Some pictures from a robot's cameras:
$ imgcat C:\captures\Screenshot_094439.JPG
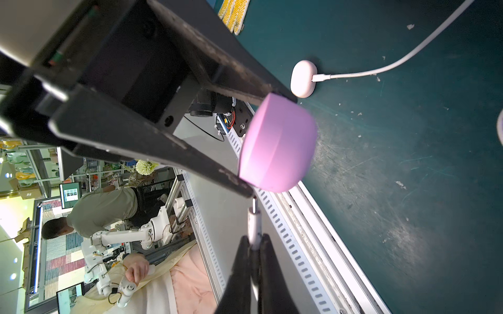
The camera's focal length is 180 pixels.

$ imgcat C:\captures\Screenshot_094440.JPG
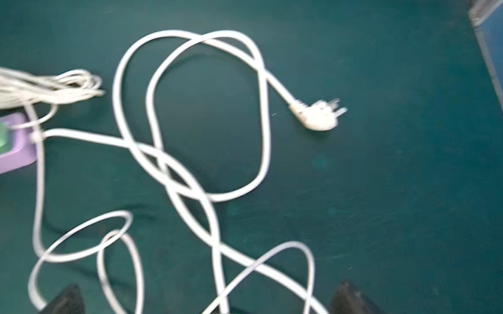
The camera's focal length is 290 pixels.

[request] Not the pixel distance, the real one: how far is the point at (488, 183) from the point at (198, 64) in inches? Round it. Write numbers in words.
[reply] Fifteen inches.
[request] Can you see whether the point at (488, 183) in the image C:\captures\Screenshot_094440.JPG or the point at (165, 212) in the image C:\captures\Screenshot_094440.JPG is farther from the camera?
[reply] The point at (488, 183) in the image C:\captures\Screenshot_094440.JPG.
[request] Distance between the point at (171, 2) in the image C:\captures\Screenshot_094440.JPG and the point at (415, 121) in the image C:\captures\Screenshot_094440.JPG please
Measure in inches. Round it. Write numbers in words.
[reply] Fifteen inches.
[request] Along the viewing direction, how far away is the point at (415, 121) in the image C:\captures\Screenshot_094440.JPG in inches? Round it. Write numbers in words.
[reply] Sixteen inches.
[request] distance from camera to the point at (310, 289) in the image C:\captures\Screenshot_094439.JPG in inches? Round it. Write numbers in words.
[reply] Fourteen inches.
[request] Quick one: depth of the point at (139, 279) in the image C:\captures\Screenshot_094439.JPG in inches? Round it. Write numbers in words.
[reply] Thirty-two inches.
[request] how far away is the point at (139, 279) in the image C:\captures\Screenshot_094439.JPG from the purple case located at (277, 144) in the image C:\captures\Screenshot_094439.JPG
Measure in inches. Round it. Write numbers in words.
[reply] Forty-three inches.
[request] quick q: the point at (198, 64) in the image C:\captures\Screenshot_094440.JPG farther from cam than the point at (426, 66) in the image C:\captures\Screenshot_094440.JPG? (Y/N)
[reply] N.
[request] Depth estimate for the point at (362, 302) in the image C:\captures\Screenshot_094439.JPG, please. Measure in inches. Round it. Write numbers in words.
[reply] Eleven inches.
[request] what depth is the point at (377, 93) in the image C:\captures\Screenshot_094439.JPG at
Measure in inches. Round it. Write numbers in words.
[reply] Ten inches.
